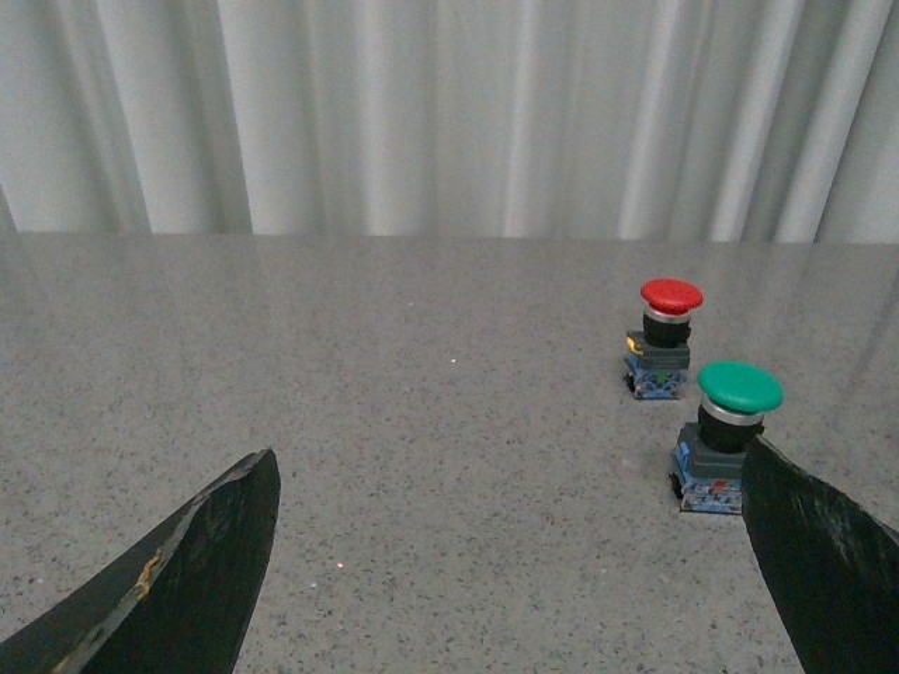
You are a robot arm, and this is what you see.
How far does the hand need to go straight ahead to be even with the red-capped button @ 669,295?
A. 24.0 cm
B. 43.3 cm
A
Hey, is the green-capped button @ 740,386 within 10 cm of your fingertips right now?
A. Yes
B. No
B
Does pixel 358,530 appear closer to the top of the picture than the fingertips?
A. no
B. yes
A
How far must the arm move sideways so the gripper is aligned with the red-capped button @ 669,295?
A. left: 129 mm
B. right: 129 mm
B
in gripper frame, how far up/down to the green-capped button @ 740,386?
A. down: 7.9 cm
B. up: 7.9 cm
A
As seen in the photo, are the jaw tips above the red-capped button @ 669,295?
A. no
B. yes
A
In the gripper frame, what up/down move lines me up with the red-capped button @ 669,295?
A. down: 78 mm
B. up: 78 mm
A
